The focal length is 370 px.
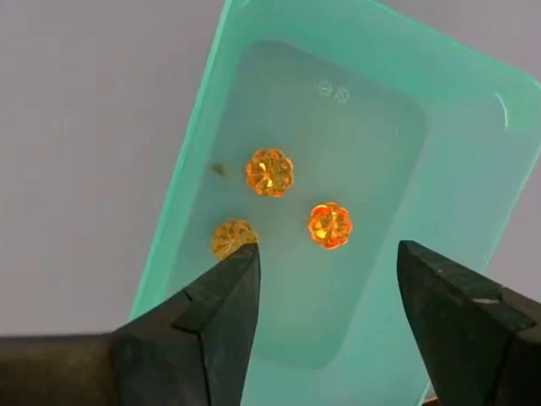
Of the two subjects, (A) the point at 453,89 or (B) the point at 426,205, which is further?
(B) the point at 426,205

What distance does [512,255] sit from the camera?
215 mm

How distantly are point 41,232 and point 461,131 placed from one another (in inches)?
8.24

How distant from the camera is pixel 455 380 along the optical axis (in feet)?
0.240

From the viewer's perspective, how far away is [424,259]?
88 millimetres

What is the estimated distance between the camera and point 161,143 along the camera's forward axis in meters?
0.177

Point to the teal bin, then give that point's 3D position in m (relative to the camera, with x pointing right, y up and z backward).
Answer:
(384, 169), at (0.062, 0.018, -0.194)

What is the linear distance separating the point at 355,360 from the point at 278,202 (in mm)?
106

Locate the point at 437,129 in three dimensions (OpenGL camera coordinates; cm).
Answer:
(8.9, 3.9, -19.0)

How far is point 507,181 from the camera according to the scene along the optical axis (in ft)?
0.469

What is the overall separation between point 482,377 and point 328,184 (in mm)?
134

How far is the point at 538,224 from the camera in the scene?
0.214 metres

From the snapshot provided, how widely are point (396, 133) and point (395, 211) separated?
0.042 m

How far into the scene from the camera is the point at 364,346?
21.1cm

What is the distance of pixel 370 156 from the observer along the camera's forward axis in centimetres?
19.1

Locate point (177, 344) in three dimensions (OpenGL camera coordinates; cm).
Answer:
(-1.3, -2.1, -5.4)

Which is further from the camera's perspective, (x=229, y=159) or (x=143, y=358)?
(x=229, y=159)

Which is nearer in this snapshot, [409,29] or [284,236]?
[409,29]
